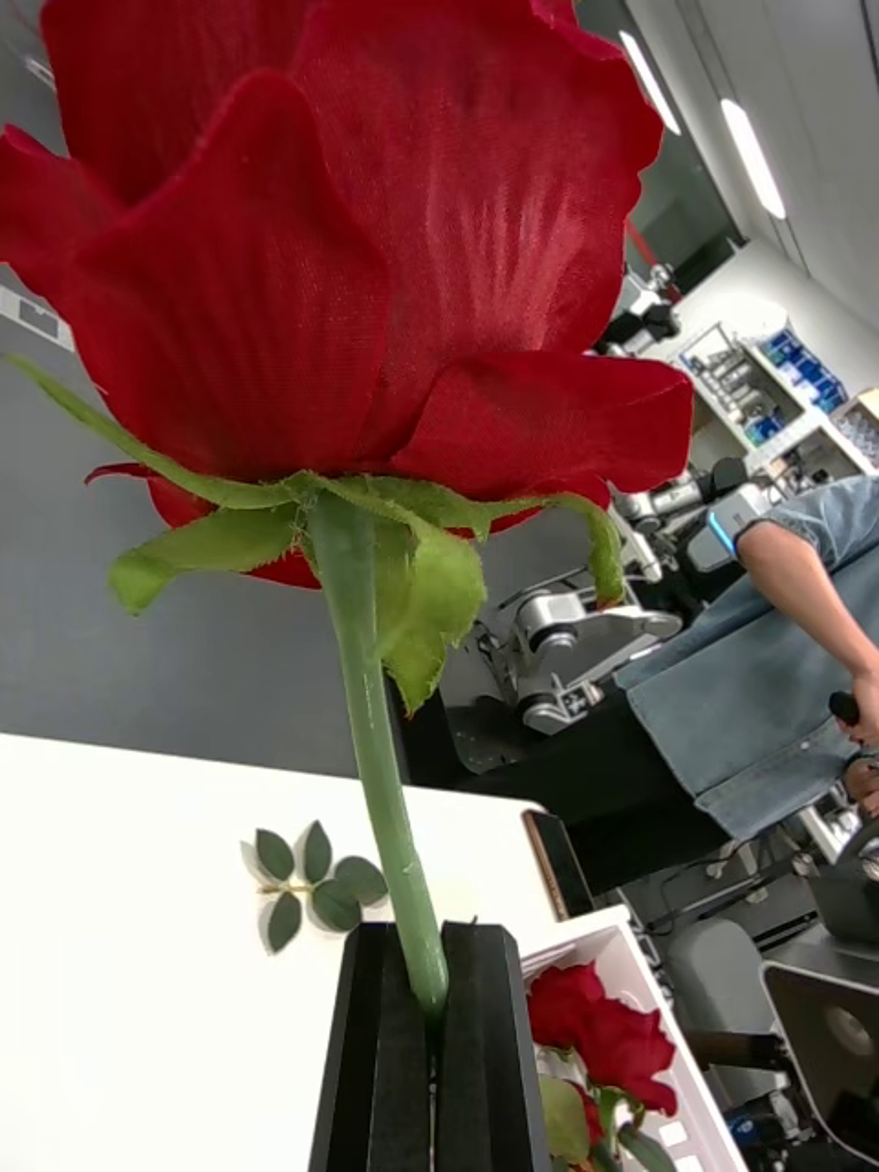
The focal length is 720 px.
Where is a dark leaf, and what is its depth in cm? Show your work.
Position in the image: (330, 901)
Edge pixels: (321, 917), (351, 895)
Size in pixels = √((351 − 321)² + (917 − 895)²) = 37 px
Actual size ≈ 3.1 cm
Depth = focal length × actual size ÷ size in pixels = 720 × 3.1 ÷ 37 = 60.3 cm
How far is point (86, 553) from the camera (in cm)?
168.9
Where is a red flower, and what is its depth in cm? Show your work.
Position in the image: (612, 1044)
Edge pixels: (536, 983), (659, 1071)
Size in pixels = √((659 − 536)² + (1071 − 983)²) = 151 px
Actual size ≈ 12.2 cm
Depth = focal length × actual size ÷ size in pixels = 720 × 12.2 ÷ 151 = 58.2 cm
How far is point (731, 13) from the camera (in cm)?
439.7
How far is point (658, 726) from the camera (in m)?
1.11
